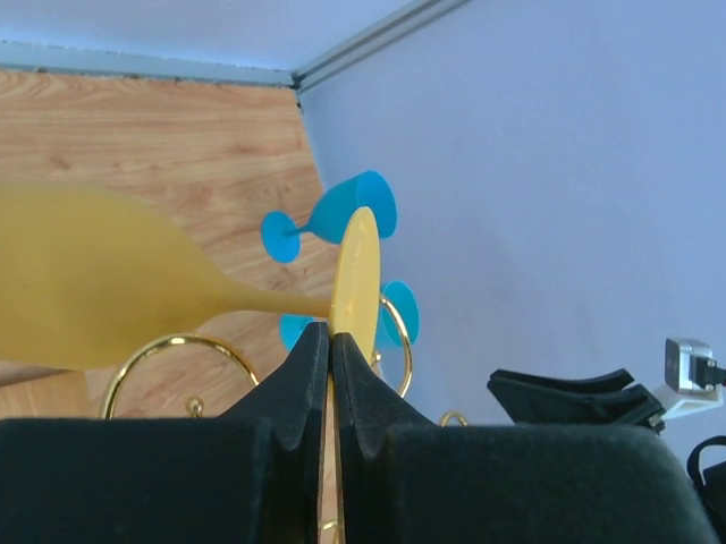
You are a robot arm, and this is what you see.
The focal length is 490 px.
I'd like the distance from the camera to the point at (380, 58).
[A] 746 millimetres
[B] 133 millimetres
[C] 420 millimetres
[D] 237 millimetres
[A]
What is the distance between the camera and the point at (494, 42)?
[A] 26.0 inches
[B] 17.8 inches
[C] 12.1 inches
[A]
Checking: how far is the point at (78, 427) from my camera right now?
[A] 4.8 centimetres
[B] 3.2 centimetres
[B]
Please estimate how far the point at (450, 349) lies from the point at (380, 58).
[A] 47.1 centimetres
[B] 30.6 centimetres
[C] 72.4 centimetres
[A]
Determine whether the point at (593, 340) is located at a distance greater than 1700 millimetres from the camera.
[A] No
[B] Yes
[A]
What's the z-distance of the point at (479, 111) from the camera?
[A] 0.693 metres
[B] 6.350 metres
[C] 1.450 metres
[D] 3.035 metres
[A]
